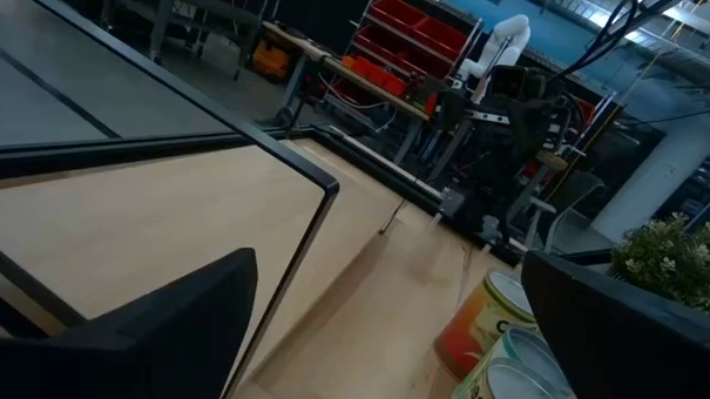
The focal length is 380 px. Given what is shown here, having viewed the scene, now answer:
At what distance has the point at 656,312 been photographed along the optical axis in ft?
0.223

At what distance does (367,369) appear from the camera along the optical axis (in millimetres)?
317

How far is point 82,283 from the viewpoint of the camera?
0.206 meters

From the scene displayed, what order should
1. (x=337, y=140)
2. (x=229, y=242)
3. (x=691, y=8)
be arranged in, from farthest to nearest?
(x=691, y=8), (x=337, y=140), (x=229, y=242)

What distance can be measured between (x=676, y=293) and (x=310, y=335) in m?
0.481

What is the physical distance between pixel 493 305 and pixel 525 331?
33 millimetres

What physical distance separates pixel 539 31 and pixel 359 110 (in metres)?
2.444

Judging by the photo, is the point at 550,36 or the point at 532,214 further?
the point at 550,36

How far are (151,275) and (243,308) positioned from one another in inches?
6.68

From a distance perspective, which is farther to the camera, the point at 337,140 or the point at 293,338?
the point at 337,140

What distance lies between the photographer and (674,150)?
3.912 meters

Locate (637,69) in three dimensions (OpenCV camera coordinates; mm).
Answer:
(3061, -1403, 4018)

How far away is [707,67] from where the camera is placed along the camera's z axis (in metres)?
3.786

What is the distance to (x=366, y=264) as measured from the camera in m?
0.463

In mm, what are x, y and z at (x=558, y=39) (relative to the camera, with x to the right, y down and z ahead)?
(2296, -1810, 4231)

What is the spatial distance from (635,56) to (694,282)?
4680 millimetres

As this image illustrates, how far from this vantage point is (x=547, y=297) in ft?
0.311

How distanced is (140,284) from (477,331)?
0.277m

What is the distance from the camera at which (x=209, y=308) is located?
0.255ft

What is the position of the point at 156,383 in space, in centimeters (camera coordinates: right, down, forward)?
(-3.2, 3.0, 6.1)

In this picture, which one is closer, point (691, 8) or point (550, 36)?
point (691, 8)

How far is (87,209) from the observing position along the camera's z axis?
0.256 meters

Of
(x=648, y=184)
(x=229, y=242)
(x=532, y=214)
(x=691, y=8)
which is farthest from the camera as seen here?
(x=648, y=184)
